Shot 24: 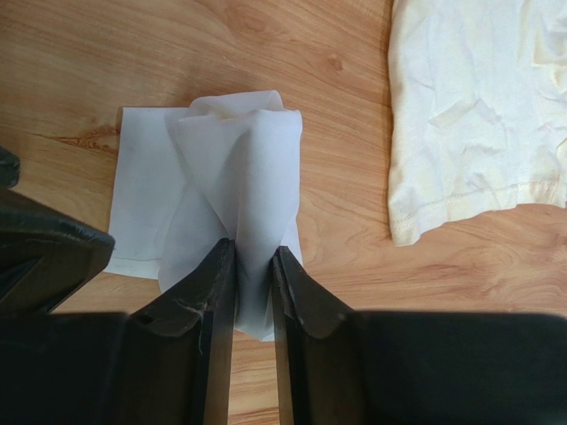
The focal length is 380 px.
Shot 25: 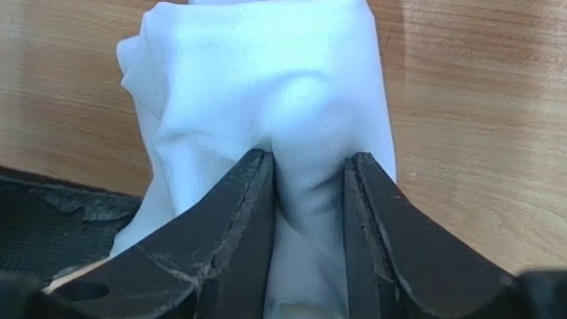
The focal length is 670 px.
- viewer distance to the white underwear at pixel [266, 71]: 13.4 cm
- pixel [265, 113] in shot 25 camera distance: 13.6 cm
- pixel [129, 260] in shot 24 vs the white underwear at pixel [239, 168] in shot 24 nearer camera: the white underwear at pixel [239, 168] in shot 24
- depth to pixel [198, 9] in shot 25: 13.8 cm
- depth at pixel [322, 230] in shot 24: 20.6 cm
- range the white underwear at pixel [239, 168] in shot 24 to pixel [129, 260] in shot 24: 6.4 cm
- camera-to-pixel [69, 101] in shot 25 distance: 17.9 cm
